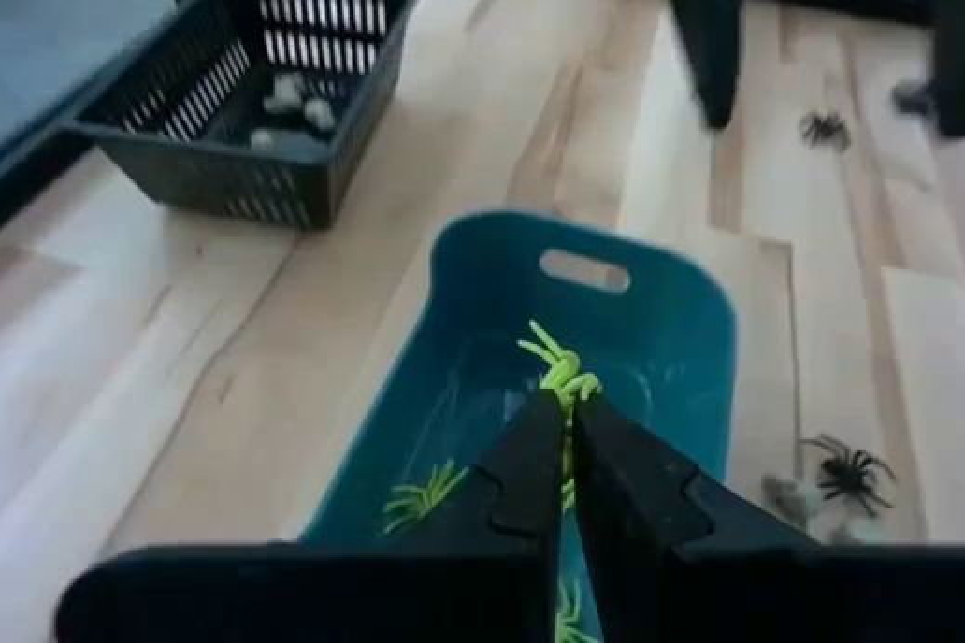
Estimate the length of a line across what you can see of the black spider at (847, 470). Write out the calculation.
Physical size ≈ 1.8 cm
Opposite edges: (838, 495), (855, 451)
Apparent size = √((855 - 838)² + (495 - 451)²) = 47 px
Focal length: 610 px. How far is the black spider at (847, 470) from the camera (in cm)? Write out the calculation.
Distance from the camera = focal length × physical size / apparent size = 610 × 1.8 / 47 = 23.4 cm
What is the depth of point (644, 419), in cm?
22.8
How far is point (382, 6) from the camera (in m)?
0.332
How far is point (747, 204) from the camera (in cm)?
31.8
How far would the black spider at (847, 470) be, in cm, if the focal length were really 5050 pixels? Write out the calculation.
Distance from the camera = focal length × physical size / apparent size = 5050 × 1.8 / 47 = 193.4 cm
